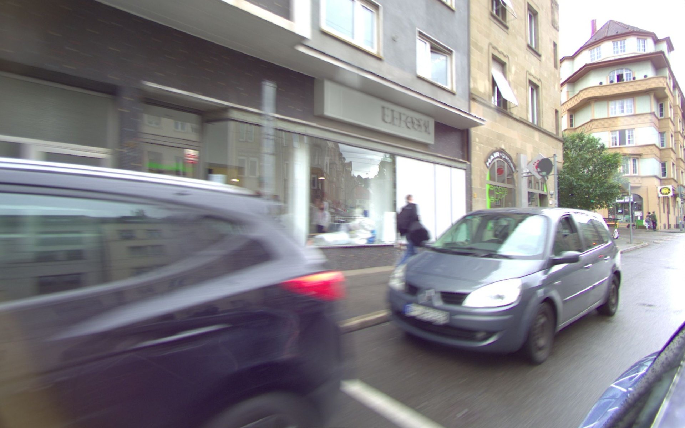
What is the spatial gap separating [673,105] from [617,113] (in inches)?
241

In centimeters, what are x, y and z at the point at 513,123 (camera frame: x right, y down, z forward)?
(719, -341, 1452)

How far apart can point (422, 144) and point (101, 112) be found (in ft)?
26.6

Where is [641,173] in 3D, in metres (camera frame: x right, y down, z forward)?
(31.06, -3.61, 36.23)

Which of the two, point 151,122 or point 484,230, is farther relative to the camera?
point 151,122

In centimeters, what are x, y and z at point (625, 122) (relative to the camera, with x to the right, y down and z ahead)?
(3048, -892, 3752)

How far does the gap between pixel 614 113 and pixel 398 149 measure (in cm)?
4083

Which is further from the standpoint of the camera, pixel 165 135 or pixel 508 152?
pixel 508 152

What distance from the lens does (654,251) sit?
14.1m

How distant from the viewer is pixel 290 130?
7.52m

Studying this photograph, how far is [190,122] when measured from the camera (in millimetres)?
7669

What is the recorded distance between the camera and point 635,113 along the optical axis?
122ft

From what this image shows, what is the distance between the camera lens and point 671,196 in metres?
40.5

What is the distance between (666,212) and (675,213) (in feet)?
24.0

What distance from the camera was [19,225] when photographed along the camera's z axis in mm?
1474

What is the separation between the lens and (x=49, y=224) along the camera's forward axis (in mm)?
1228

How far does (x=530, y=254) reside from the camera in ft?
13.0

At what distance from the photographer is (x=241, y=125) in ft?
26.0

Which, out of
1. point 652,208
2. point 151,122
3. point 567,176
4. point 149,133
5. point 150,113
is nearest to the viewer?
point 149,133

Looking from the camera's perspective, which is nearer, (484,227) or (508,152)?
(484,227)

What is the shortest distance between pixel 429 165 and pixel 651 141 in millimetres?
39670

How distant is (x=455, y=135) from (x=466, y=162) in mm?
949

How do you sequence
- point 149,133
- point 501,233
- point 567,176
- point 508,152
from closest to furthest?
point 501,233 < point 149,133 < point 508,152 < point 567,176
